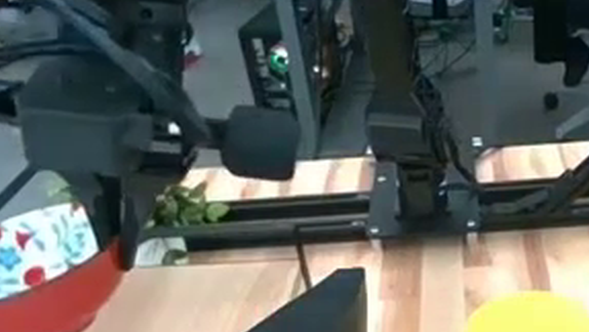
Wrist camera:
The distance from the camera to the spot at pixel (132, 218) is three hundred ninety-four millimetres.
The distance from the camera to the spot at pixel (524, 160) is eight hundred twenty-four millimetres.
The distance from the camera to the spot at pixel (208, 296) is four hundred ninety-two millimetres.
